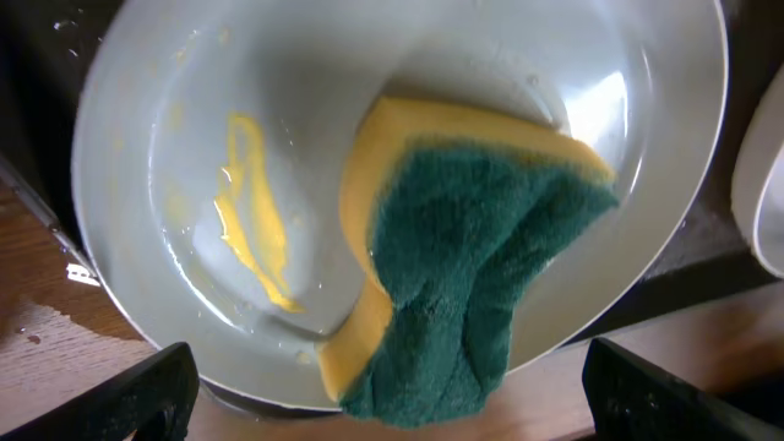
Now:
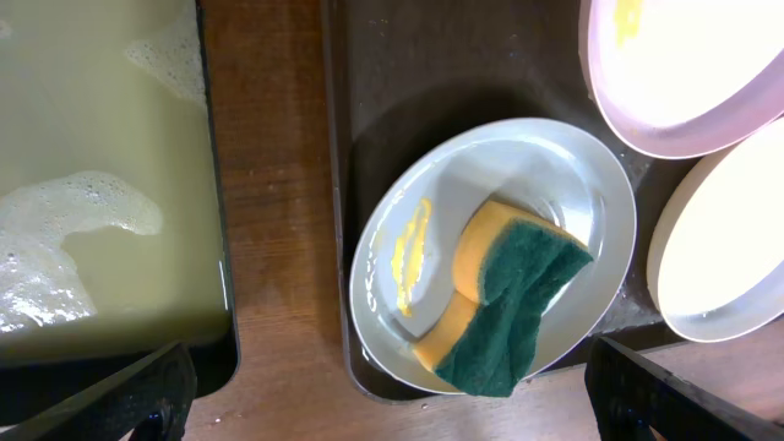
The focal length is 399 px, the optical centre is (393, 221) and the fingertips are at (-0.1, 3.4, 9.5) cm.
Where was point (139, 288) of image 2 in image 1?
out of view
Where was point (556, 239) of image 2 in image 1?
[526, 172]
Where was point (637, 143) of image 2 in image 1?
out of view
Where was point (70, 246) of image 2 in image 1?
out of view
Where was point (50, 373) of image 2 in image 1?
out of view
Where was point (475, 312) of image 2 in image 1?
[392, 314]
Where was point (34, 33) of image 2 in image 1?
out of view
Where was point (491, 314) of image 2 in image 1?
[414, 320]
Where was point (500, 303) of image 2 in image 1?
[422, 307]
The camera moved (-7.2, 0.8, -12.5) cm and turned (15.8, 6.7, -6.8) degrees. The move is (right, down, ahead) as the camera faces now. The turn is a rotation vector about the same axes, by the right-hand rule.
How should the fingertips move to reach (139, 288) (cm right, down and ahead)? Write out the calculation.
In image 1: out of view, so can't triangulate
Depth by eye: about 20.8 cm
Right of the camera: about -13.4 cm
Down from the camera: about 3.5 cm
From the fingertips = (right, down, depth) - fingertips = (-13.4, 3.5, 20.8) - (-0.1, 3.4, 9.5) = (-13.3, 0.1, 11.3) cm
Between the fingers? no
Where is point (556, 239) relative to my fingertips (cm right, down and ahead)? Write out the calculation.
In image 1: (526, 172)
Lens distortion: small
Without the rotation = (526, 172) rotated by (-15.8, -6.7, 6.8) degrees = (475, 296)
Disparity in x = 475 - 556 = -81 px
Pixels from centre = 475 - 393 = 82 px
Depth = (focal length * move right - pixels from centre * move ahead) / disparity = (399 * (-7.2) - 82 * (-12.5)) / (-81) = (-2872.8 - (-1025)) / (-81) = -1847.8 / (-81) = 22.8 cm
Right of the camera = (x - centre x) * depth / focal length = (556 - 393) * 22.8 / 399 = 9.3 cm
Down from the camera = (y - centre y) * depth / focal length = (239 - 221) * 22.8 / 399 = 1.0 cm
From the fingertips = (right, down, depth) - fingertips = (9.3, 1.0, 22.8) - (-0.1, 3.4, 9.5) = (9.4, -2.4, 13.3) cm
Between the fingers? no
